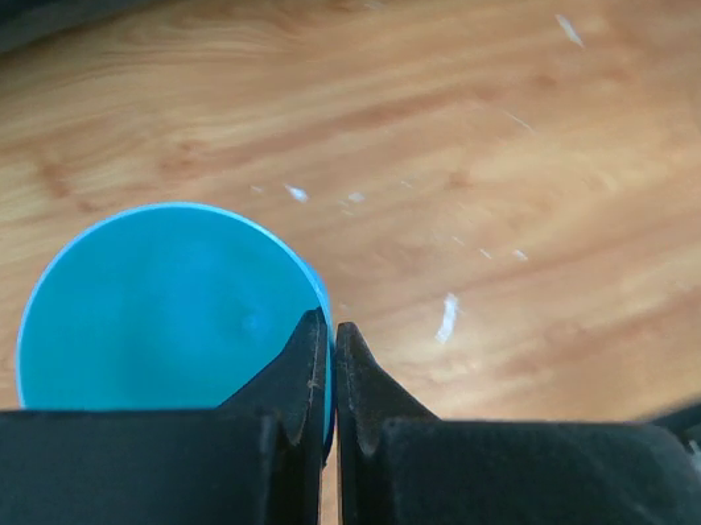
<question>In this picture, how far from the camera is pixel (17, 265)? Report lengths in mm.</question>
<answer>335 millimetres</answer>
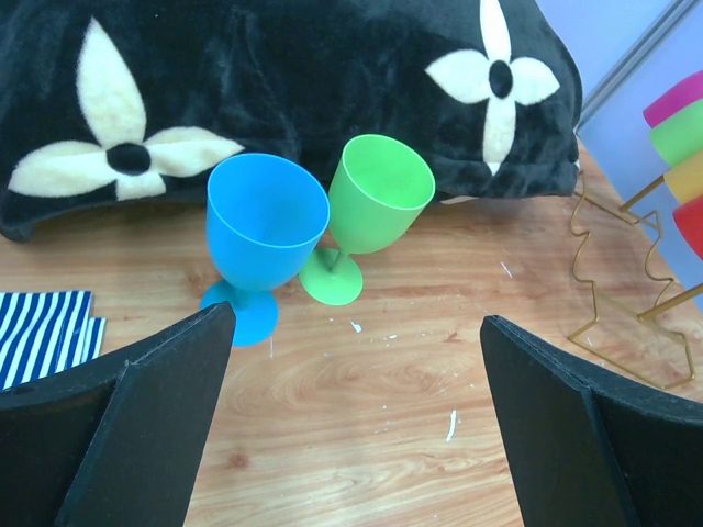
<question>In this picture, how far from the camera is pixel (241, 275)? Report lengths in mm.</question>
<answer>303 millimetres</answer>
